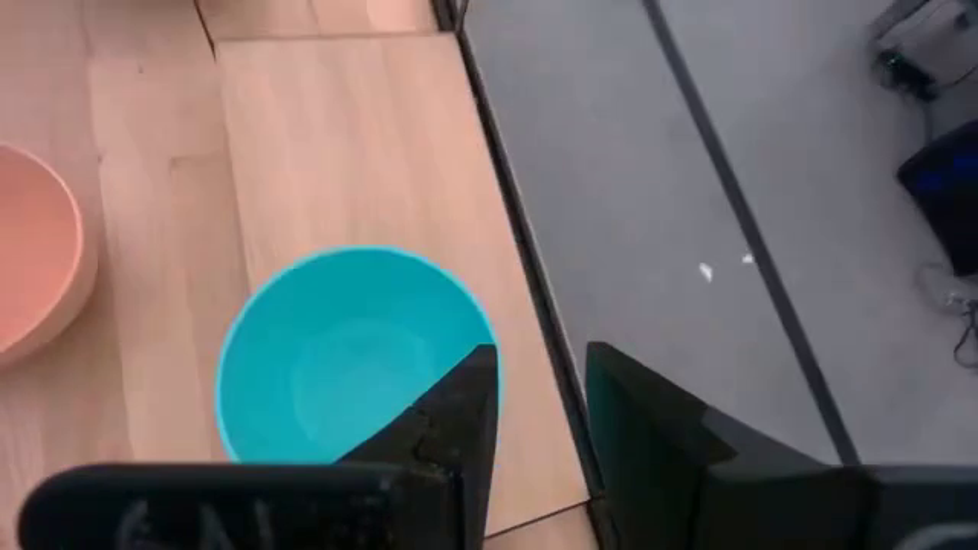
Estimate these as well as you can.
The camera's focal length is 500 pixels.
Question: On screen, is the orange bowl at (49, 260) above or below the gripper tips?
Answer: In the picture, the orange bowl at (49, 260) is above the gripper tips.

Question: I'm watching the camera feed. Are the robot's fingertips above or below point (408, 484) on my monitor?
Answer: The robot's fingertips appear above point (408, 484) in the frame.

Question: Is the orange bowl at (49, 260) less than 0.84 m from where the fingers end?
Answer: Yes

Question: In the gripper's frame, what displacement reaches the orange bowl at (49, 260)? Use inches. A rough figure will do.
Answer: It's 13 in left, 2 in down and 9 in forward in the gripper's frame.

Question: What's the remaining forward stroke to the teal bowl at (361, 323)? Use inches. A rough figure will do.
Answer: Something like 7 in.

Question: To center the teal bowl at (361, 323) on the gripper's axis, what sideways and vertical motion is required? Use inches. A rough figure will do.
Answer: In gripper coordinates, pointing the fingers straight at the teal bowl at (361, 323) calls for a shift of 4 in left and 3 in down.

